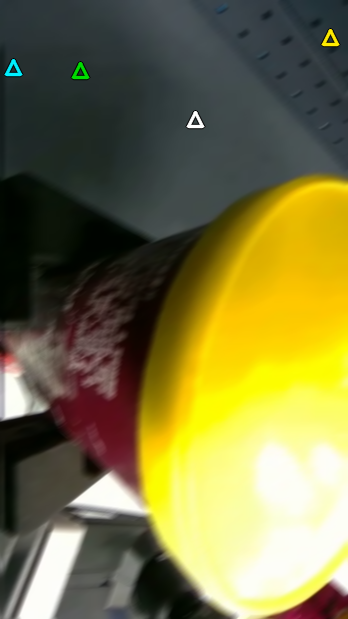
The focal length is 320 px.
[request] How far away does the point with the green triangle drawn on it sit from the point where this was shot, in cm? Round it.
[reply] 21
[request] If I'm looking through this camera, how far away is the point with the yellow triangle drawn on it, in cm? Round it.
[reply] 24
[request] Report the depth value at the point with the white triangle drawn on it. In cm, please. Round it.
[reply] 27
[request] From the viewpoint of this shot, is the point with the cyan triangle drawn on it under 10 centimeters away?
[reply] No.
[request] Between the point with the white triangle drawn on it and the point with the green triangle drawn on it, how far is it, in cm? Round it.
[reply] 10
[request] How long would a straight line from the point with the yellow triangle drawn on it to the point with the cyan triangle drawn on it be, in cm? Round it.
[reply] 23
